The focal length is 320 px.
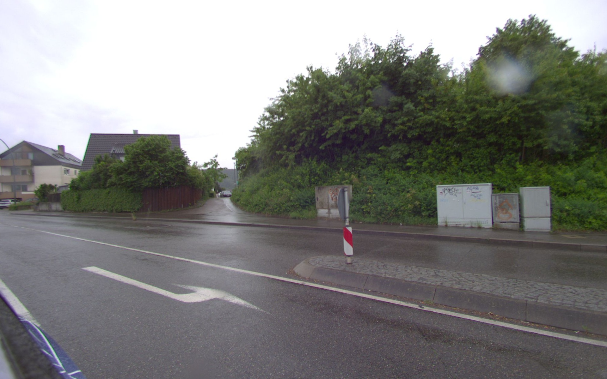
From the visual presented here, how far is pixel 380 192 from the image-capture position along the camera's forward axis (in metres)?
14.2

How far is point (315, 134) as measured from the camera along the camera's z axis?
17628 mm

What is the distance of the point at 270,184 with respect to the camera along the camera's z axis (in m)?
20.5

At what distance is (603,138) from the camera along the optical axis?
13.6m

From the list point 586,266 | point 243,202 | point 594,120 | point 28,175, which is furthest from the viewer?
point 28,175

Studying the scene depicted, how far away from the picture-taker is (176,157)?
22.7 m

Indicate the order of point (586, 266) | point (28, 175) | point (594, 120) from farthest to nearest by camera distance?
point (28, 175), point (594, 120), point (586, 266)

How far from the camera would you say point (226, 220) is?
15843mm

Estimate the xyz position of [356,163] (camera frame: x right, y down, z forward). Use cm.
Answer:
(304, -127, 1672)

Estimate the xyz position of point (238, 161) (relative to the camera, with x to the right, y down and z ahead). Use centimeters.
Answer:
(-639, -277, 3360)

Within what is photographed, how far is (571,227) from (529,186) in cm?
277

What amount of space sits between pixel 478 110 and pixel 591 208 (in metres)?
5.43

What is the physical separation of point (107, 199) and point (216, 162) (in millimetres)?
24296

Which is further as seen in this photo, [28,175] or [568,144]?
[28,175]

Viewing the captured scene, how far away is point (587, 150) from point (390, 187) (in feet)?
27.5

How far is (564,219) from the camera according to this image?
10.7 metres

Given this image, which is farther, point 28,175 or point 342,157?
point 28,175

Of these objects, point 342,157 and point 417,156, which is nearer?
point 417,156

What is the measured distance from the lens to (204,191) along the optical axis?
3569 centimetres

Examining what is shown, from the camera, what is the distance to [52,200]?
104ft

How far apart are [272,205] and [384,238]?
8.25m

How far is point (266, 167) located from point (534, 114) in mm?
20581

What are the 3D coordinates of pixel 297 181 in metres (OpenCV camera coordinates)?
(-0.09, -0.41, 18.66)
